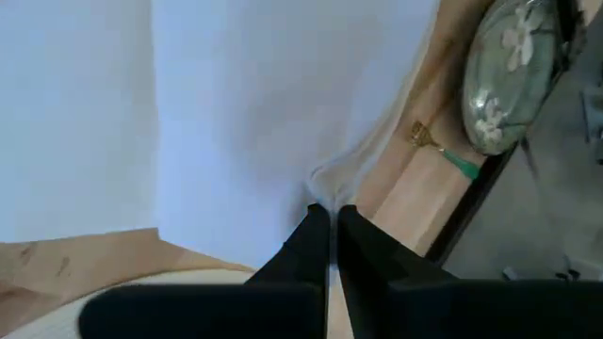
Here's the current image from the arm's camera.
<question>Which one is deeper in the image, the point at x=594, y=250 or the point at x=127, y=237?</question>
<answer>The point at x=594, y=250</answer>
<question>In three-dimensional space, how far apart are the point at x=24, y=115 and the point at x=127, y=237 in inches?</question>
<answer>3.8 inches</answer>
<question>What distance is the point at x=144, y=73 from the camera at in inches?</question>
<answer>7.5 inches</answer>
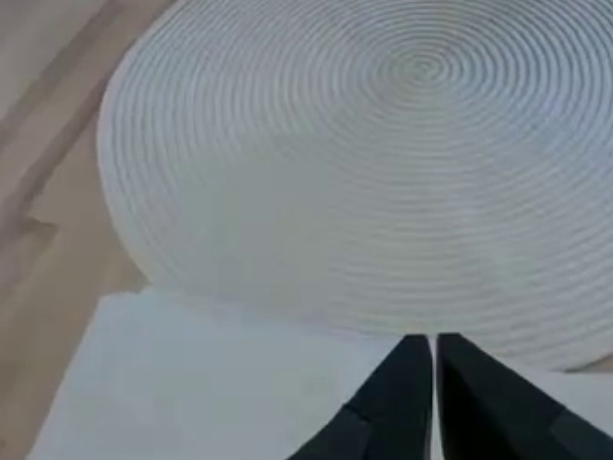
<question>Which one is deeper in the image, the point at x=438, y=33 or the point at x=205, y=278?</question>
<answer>The point at x=438, y=33</answer>
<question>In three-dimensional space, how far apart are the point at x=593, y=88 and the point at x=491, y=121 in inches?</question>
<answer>2.5 inches</answer>
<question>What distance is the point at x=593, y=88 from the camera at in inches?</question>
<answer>12.4 inches</answer>
